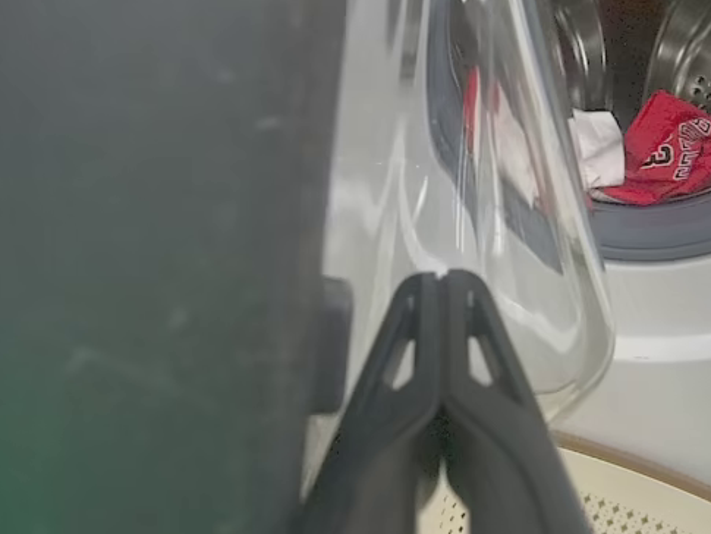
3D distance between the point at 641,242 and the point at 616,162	3 in.
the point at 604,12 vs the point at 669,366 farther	The point at 604,12.
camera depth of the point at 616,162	22 in.
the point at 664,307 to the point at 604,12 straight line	15 in.
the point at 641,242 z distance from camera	20 in.
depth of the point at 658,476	23 in.
